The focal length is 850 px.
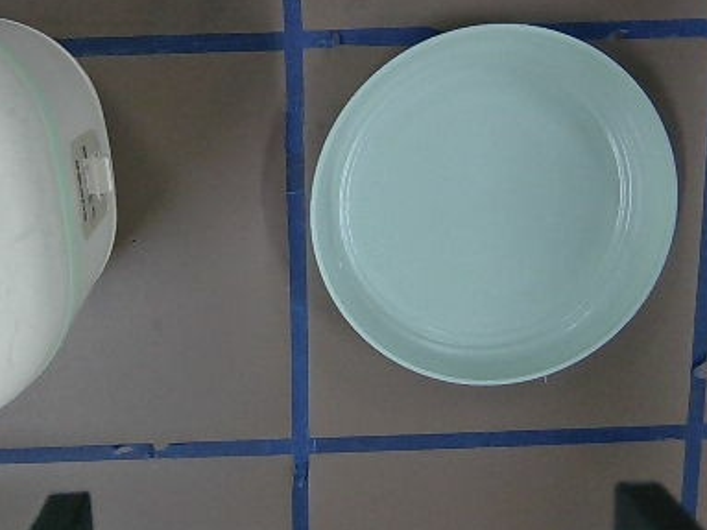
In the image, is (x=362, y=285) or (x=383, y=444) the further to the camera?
(x=383, y=444)

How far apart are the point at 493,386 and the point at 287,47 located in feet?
0.77

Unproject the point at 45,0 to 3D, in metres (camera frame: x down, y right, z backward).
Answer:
(-0.143, -0.167, -0.442)

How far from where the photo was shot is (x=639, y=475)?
1.806 ft

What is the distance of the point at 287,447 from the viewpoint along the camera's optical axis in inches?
20.71

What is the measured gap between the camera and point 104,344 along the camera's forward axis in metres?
0.50

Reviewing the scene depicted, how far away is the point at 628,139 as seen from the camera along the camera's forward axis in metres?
0.48

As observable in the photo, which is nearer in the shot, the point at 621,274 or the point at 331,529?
the point at 621,274

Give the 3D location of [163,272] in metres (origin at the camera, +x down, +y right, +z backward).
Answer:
(0.004, -0.110, -0.490)

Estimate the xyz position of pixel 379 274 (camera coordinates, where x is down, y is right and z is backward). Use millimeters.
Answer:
(5, 14, -486)

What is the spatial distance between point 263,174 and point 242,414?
5.77 inches

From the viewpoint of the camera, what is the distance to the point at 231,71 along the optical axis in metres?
0.46

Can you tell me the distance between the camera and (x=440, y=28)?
0.47m

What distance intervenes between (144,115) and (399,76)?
0.467ft

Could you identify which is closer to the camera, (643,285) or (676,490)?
(643,285)

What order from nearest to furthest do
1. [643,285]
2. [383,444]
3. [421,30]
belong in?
[421,30]
[643,285]
[383,444]

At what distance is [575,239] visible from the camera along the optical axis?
1.620 feet

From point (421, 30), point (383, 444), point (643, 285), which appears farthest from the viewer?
point (383, 444)

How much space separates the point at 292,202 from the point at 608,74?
7.28 inches

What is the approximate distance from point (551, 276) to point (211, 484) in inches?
9.38

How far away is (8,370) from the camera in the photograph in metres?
0.31

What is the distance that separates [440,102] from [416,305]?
116mm

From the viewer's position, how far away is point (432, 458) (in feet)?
1.76
